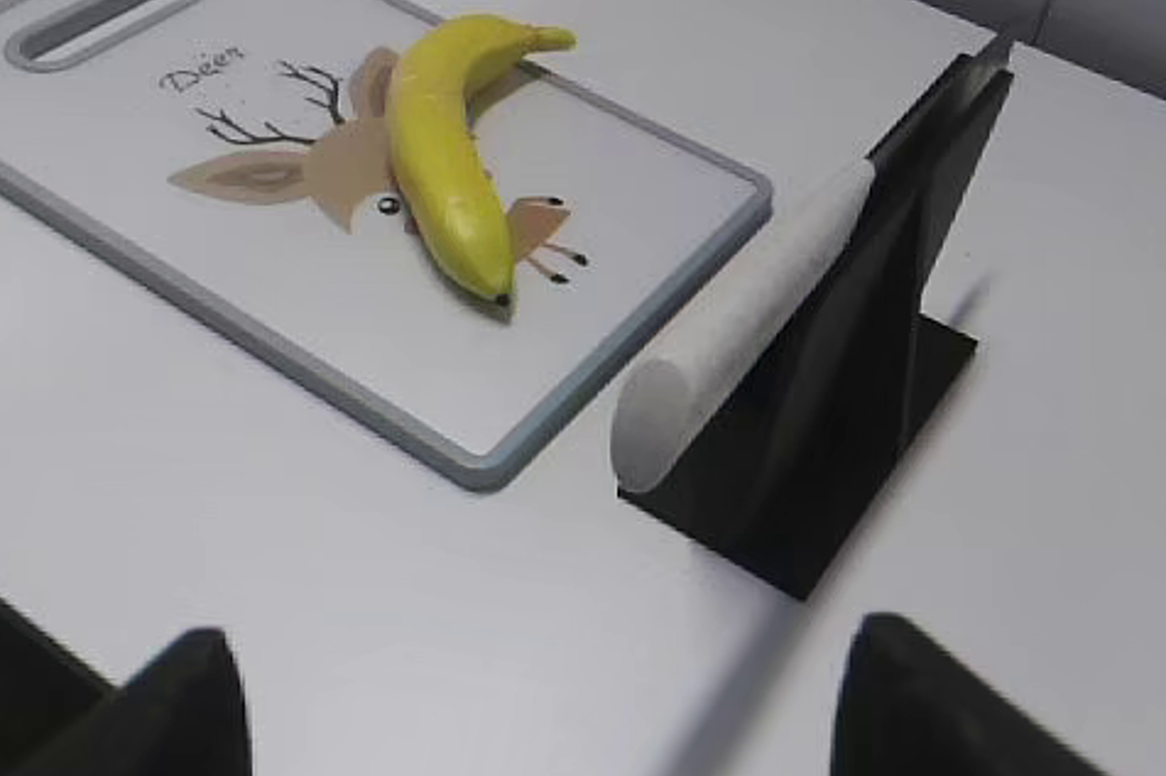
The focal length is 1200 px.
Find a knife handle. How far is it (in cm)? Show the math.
Pixel: (743, 326)
Edge pixels: (704, 287), (771, 341)
Size in pixels = sqrt((771 - 704)**2 + (341 - 287)**2) = 86 px
True size ~ 2.2 cm
Distance = focal length * true size / size in pixels = 1200 * 2.2 / 86 = 30.7 cm
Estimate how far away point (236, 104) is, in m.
0.554
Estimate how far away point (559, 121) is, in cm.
56.4
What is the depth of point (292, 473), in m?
0.432
